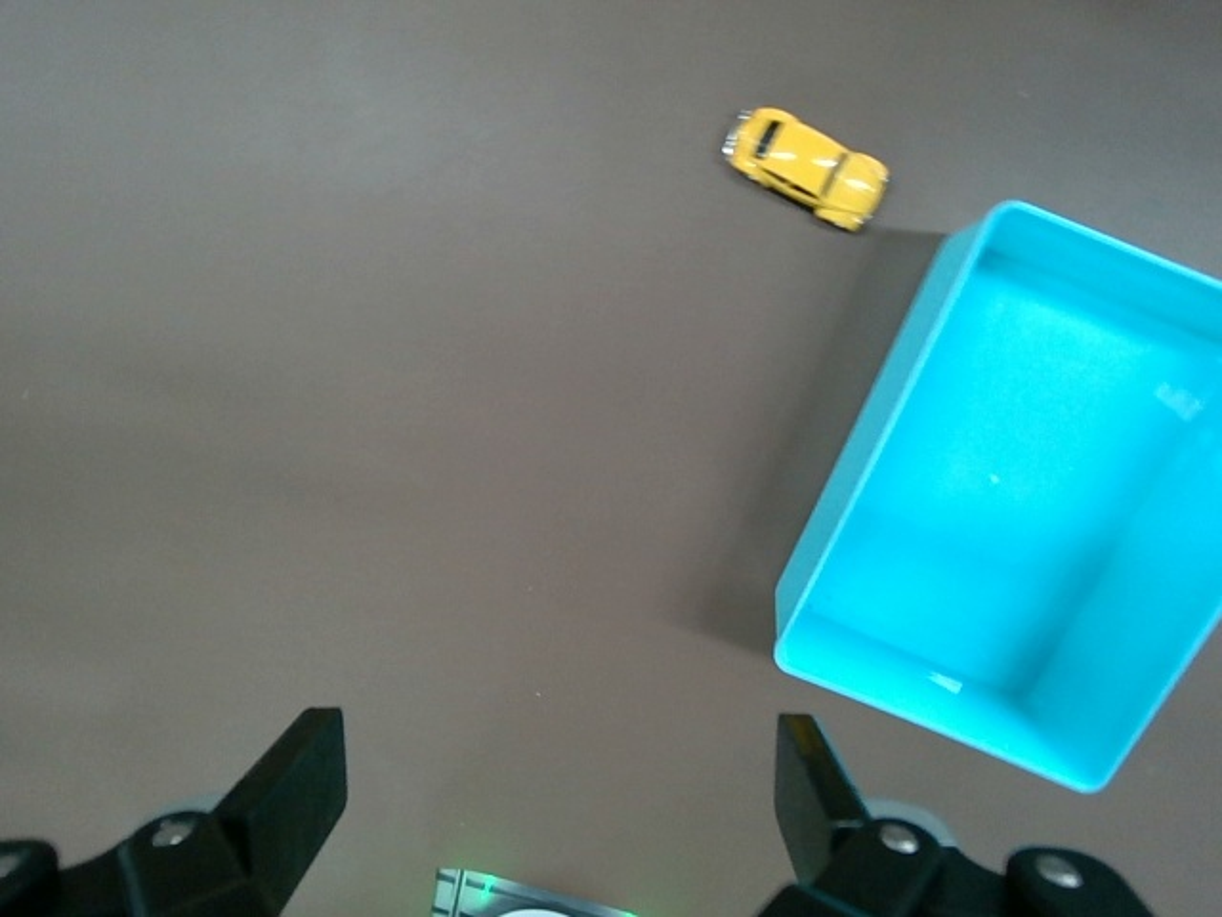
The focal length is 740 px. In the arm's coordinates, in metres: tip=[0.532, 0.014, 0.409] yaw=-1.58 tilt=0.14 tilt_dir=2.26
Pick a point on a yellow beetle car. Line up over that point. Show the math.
Yellow beetle car: pixel (778, 151)
Spot straight below the gripper: (655, 427)
Error right in the image ≈ 0.084 m
Error up in the image ≈ 0.193 m
Image right, in the arm's axes = (cos(yaw), sin(yaw)) = (cos(-1.58), sin(-1.58)) = (-0.009, -1.000)
Image up, in the arm's axes = (-sin(yaw), cos(yaw)) = (1.000, -0.009)
Move = error right * image right + error up * image up = 0.084 * (-0.009, -1.000) + 0.193 * (1.000, -0.009) = (0.192, -0.086) m
Target = tip + move = (0.532, 0.014) + (0.192, -0.086) = (0.724, -0.072) m
Length of the move = sqrt(0.192^2 + (-0.086)^2) = 0.210 m
Lined up before moving (within 0.02 m)? 0.210 >= 0.02, so no
